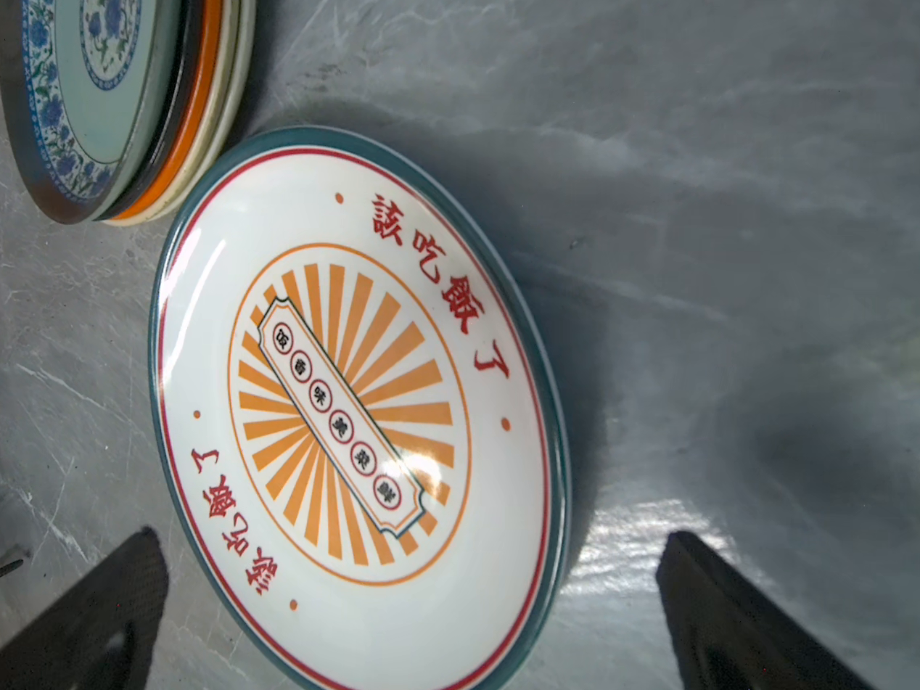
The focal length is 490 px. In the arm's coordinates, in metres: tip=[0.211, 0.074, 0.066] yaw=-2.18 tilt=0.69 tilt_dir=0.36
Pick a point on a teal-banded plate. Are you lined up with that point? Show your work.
Teal-banded plate: at (360, 429)
Going straight down, the gripper lands at: (501, 468)
Offset right in the image ≈ -0.051 m
Offset up in the image ≈ -0.002 m
Image right, in the arm's axes = (cos(yaw), sin(yaw)) = (cos(-2.18), sin(-2.18)) = (-0.572, -0.820)
Image up, in the arm's axes = (-sin(yaw), cos(yaw)) = (0.820, -0.572)
Move = offset right × image right + offset up × image up = -0.051 × (-0.572, -0.820) + (-0.002) × (0.820, -0.572) = (0.028, 0.043) m
Target = tip + move = (0.211, 0.074) + (0.028, 0.043) = (0.239, 0.117) m
Distance to move = √(0.028² + 0.043²) = 0.051 m
Lined up (within 0.02 m)? 0.051 ≥ 0.02, so no
